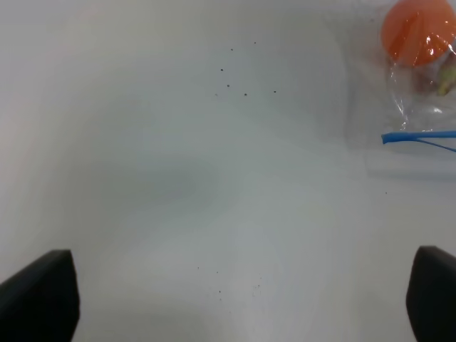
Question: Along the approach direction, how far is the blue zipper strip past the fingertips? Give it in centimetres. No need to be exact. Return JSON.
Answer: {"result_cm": 33}

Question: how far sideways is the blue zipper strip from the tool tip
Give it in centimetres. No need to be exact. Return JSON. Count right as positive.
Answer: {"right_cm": 17}

